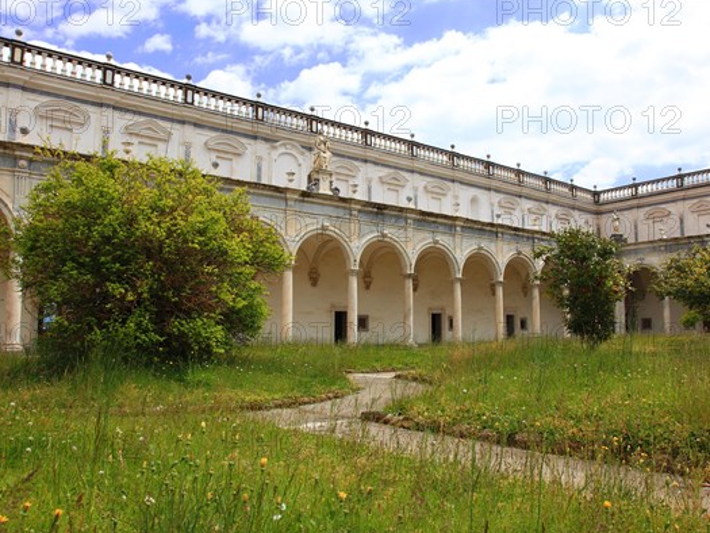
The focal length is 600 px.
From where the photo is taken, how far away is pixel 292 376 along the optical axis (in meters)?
11.8

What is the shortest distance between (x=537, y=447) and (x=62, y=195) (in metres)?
8.95

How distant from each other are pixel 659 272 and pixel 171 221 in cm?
2763

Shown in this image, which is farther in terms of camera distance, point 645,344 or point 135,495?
point 645,344

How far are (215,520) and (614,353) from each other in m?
11.1

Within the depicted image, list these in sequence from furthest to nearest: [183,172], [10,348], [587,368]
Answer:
[10,348]
[183,172]
[587,368]

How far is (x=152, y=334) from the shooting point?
10398mm

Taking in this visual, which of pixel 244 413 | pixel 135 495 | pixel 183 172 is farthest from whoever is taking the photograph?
pixel 183 172

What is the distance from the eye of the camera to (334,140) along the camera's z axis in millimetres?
29226

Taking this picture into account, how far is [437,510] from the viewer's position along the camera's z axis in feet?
12.3

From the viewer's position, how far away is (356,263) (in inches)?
900

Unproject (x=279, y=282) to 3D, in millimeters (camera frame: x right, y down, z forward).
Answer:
(-3121, 640, 24848)

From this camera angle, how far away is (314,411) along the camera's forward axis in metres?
8.19

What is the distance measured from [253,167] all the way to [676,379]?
21.1 meters

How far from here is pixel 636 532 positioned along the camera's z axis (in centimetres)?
351

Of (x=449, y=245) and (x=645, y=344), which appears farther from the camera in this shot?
(x=449, y=245)

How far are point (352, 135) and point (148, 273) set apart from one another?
20775 millimetres

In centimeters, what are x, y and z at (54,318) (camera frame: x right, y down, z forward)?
(-521, 90, 1048)

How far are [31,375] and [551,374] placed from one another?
27.5 ft

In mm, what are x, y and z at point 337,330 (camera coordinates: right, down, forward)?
(-802, 2935, 27543)

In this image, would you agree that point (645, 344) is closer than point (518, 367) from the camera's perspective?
No

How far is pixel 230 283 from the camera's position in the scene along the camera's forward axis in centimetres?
1196

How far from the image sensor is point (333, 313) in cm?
2732
